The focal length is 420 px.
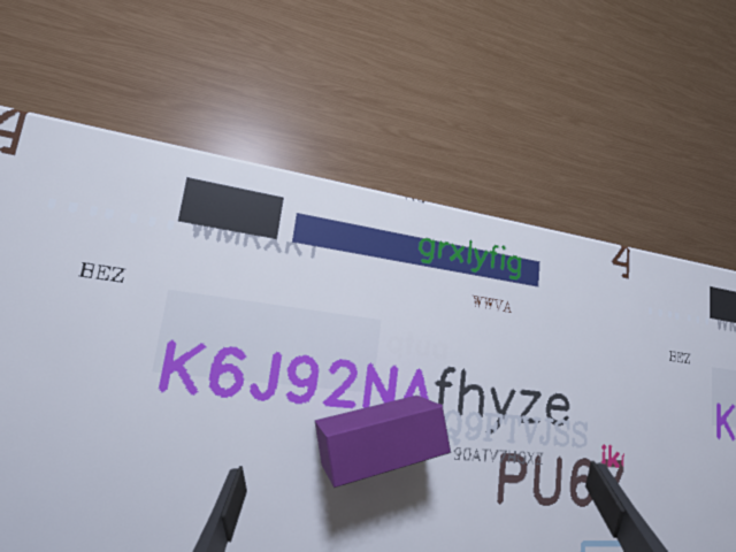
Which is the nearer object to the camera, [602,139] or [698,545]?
[698,545]

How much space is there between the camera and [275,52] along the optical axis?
109.8 cm

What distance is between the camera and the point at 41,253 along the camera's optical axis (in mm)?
190

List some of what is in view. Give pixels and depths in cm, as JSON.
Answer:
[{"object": "block", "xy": [381, 438], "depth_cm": 18.9}]

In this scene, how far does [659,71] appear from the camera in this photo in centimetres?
148.1

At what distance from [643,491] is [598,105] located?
1443 mm

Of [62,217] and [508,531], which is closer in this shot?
[62,217]

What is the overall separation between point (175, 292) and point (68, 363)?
0.053 m

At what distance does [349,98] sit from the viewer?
1.141 metres

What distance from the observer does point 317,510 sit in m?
0.209

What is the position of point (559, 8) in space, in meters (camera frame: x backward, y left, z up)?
(-1.387, -0.630, 0.880)

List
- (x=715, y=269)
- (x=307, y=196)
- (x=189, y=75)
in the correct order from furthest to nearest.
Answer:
(x=189, y=75)
(x=715, y=269)
(x=307, y=196)

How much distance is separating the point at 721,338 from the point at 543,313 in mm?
148

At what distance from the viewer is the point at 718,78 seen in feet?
5.124

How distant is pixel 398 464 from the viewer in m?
0.190

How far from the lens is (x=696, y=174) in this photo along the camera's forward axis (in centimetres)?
147.2

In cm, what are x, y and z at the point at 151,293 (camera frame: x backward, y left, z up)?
(-20.0, 10.3, -0.8)

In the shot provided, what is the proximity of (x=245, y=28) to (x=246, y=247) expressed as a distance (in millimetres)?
1099
